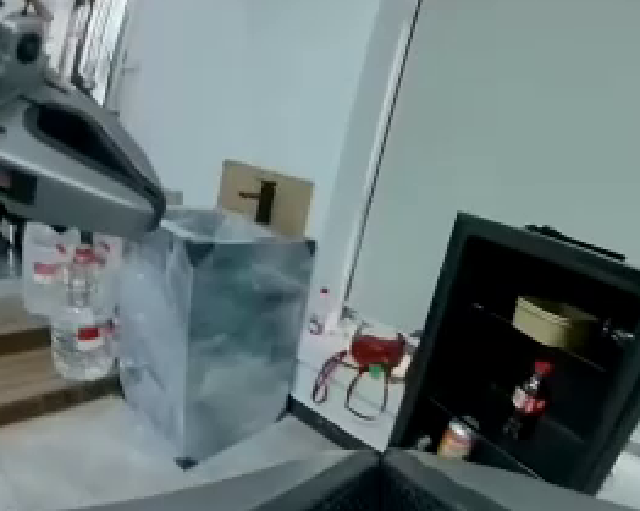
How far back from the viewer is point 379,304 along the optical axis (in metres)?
1.609

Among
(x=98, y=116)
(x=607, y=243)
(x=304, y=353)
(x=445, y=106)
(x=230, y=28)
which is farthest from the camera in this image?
(x=230, y=28)

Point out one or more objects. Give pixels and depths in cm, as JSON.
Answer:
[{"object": "can", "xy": [453, 436], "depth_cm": 69.1}, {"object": "round beige container", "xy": [553, 323], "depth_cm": 55.2}, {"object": "cola bottle", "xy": [531, 394], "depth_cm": 60.0}]

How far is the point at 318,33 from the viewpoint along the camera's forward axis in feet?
4.801

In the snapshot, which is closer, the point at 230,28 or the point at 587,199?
the point at 587,199

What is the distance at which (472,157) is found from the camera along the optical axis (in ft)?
4.321

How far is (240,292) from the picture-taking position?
3.977 feet

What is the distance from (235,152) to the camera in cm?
181.1

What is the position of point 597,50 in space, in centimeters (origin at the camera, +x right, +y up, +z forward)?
(94.6, 75.2, 99.6)

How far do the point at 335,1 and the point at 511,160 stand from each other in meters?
0.980

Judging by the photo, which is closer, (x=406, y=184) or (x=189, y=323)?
(x=189, y=323)

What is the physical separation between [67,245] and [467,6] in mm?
1961

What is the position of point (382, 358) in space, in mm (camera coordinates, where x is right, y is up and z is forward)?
(231, -391, 1354)

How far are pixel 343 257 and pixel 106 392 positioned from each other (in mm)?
1210

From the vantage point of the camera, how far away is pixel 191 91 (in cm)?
206.4

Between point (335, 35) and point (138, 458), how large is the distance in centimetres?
180.5

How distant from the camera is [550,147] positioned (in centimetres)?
113.1

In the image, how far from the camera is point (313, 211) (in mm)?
1505
